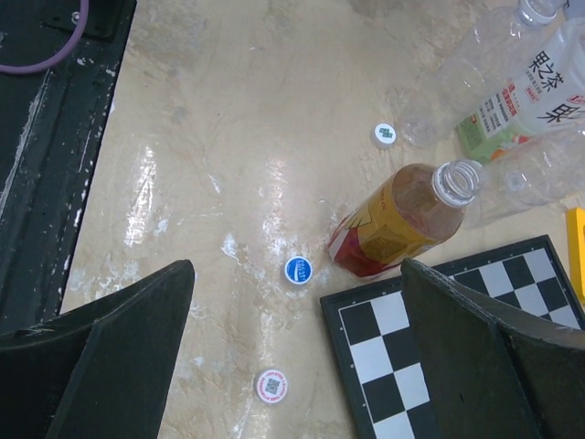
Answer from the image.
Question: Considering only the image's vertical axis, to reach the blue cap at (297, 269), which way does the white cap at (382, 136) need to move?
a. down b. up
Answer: a. down

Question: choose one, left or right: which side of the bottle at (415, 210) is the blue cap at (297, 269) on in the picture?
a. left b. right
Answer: a. left

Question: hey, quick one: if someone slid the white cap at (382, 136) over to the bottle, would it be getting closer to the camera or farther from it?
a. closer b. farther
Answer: a. closer

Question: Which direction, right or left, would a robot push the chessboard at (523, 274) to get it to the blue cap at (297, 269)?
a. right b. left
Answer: b. left

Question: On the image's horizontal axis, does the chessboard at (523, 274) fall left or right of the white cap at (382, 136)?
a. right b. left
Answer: a. right

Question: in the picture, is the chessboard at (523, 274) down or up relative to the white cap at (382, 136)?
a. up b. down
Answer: b. down

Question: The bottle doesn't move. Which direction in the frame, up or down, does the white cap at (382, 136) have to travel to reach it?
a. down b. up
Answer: a. down

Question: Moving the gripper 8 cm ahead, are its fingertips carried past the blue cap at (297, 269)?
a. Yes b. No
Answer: b. No

